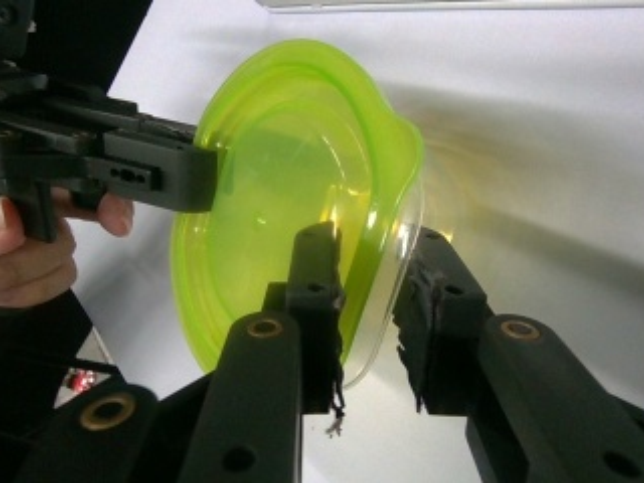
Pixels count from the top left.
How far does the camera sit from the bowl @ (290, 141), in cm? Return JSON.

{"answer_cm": 14}

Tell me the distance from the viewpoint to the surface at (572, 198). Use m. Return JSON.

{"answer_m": 0.14}

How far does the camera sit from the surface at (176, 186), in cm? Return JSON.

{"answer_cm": 15}

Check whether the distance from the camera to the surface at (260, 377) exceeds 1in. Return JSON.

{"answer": true}

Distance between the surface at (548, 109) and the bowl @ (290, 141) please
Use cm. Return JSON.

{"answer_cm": 9}

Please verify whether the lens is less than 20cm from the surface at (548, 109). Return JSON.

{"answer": true}

